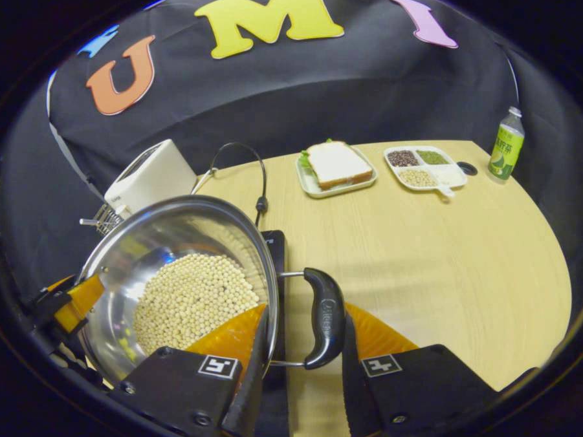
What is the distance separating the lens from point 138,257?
9.03 inches

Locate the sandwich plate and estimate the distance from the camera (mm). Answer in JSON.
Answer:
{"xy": [336, 166], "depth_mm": 384}

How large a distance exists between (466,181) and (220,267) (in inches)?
19.61

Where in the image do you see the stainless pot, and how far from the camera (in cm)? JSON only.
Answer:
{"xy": [141, 246], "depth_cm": 23.0}

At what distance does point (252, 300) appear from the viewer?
185 mm

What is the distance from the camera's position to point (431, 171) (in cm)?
34.7

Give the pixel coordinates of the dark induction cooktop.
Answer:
(279, 320)

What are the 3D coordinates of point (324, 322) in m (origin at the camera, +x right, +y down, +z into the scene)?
(0.019, 0.068, 0.105)

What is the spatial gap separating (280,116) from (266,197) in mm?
304

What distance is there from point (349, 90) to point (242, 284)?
0.593 m

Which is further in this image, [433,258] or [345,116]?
[345,116]

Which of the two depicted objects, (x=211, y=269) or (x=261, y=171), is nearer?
(x=211, y=269)

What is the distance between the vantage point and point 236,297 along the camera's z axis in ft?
0.632

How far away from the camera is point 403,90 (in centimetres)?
44.0

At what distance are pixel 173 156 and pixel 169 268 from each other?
34.0cm

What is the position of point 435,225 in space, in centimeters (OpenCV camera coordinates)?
(23.8, 1.2, 28.6)

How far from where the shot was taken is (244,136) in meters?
0.566

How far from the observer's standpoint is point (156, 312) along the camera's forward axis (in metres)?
0.187

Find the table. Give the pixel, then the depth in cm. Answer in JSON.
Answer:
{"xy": [431, 259], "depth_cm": 24.9}

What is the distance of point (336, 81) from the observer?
17.51 inches

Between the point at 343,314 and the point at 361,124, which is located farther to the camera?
the point at 361,124
